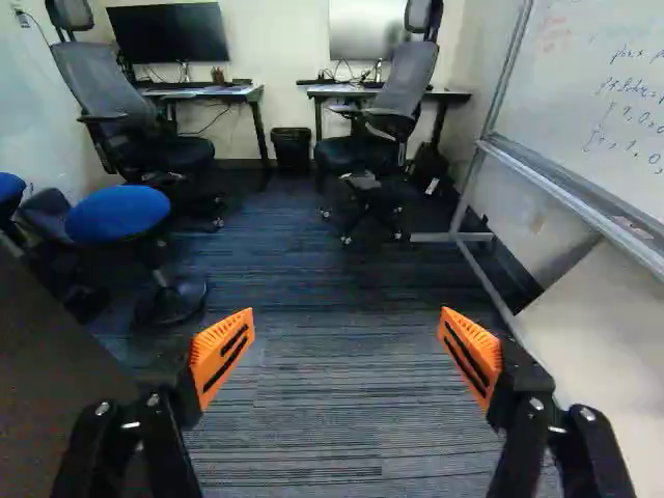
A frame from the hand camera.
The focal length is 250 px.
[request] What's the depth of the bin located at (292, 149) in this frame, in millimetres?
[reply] 2293 mm.
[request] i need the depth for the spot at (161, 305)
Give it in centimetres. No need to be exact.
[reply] 113 cm.
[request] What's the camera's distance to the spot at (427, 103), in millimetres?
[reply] 2223 mm.
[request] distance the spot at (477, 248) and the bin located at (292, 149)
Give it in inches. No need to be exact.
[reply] 70 in.
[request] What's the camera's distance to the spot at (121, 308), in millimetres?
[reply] 1189 mm.
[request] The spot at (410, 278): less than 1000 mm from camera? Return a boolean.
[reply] False
